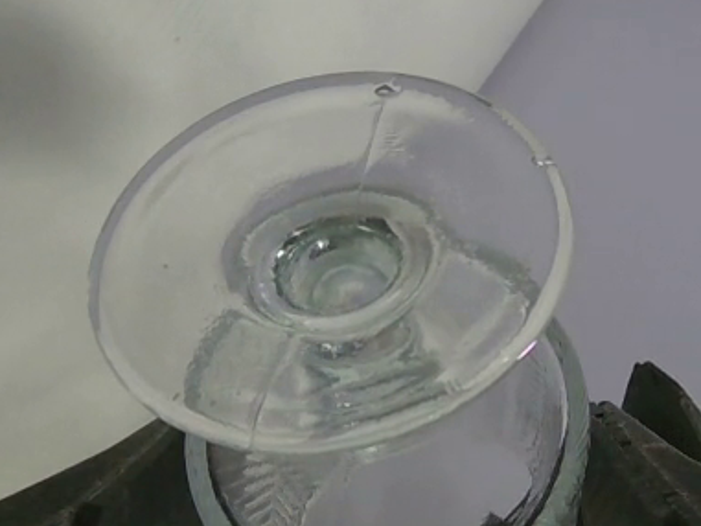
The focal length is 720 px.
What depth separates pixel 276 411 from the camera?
80 mm

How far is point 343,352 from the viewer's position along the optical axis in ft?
0.272

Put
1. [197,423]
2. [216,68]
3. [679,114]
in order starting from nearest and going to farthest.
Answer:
[197,423] < [216,68] < [679,114]

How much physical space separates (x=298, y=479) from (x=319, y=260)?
0.034 m

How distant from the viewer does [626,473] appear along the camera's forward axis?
0.309 feet

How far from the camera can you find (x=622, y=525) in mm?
97

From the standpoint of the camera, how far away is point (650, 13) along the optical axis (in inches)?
34.18

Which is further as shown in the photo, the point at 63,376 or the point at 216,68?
the point at 63,376

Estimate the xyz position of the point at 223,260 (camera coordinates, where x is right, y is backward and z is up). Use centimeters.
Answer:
(-1.5, -9.1, 0.0)

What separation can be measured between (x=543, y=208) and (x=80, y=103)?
135 millimetres

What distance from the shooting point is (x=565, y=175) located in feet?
2.908

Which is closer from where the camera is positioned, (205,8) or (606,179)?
(205,8)

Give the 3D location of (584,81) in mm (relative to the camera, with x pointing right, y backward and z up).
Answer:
(290, -881, 225)

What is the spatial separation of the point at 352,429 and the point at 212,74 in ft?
0.592

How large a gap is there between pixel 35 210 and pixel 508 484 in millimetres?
147

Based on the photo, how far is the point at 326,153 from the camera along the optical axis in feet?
0.317

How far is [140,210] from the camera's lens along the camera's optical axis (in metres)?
0.093

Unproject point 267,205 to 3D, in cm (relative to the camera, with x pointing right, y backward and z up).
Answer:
(-1.0, -9.4, 0.7)

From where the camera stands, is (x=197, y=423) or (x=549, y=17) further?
(x=549, y=17)

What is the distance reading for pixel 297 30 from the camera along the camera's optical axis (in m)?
0.270

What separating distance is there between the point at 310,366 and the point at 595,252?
86.0 cm

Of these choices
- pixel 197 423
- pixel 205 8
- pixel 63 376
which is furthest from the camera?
pixel 63 376
